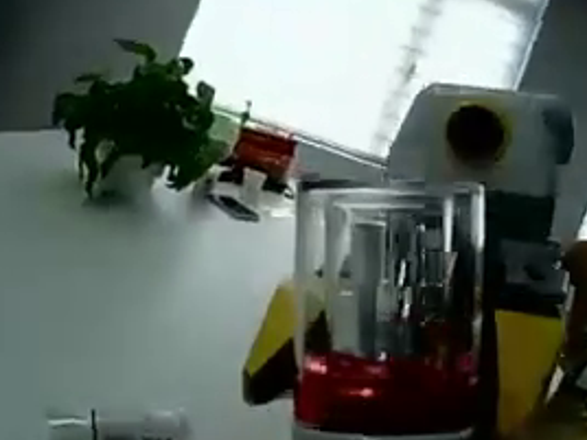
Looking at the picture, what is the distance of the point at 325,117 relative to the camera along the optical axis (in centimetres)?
239.8

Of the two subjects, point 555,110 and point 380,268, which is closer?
point 380,268

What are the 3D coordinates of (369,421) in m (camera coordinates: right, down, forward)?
(0.013, 0.038, 0.080)

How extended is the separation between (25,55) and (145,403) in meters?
2.835

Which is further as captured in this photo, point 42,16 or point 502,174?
point 42,16

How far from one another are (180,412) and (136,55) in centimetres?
243.8

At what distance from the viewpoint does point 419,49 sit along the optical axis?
225.6 centimetres

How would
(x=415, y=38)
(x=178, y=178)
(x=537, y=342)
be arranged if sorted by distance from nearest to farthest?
1. (x=537, y=342)
2. (x=178, y=178)
3. (x=415, y=38)

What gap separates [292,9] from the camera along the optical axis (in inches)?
90.70

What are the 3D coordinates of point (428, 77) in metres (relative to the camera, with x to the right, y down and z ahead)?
(0.688, -0.760, 2.281)

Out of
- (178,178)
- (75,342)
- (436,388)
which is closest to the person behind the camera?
(436,388)

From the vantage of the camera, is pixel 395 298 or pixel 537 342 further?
pixel 537 342

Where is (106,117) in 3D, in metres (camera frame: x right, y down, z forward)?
(-0.385, -0.210, 0.873)

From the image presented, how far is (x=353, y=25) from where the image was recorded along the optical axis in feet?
7.473

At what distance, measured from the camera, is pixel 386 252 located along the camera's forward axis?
8.5 cm

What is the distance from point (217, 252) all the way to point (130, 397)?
0.473 meters

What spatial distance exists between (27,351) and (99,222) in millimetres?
427

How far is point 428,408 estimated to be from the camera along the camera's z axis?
78 mm

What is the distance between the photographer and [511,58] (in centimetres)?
219.0

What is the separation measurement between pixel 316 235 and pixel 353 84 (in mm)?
2382

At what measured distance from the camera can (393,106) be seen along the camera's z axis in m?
2.338

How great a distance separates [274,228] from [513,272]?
990 millimetres

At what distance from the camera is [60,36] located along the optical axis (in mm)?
2397
